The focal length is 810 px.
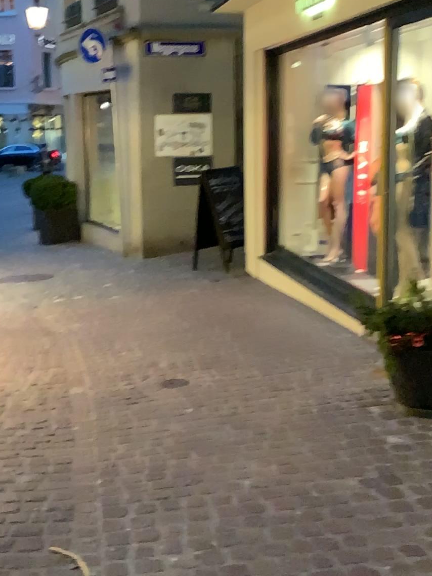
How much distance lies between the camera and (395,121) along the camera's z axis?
4.91 metres

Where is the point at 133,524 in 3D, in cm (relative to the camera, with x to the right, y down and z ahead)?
(-30, 86, 304)

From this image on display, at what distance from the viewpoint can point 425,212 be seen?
471cm

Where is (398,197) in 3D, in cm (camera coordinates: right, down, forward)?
(113, -56, 500)

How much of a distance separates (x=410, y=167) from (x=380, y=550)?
104 inches

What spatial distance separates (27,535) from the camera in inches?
116

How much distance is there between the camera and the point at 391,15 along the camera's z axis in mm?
4715

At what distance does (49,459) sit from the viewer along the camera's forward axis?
3.70m

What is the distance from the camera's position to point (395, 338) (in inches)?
163

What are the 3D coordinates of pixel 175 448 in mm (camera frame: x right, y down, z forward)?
(-191, 741, 3821)

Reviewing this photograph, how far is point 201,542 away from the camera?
288 centimetres

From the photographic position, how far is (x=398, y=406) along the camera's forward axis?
4.22 m

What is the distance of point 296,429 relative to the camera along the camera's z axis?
4.02 metres
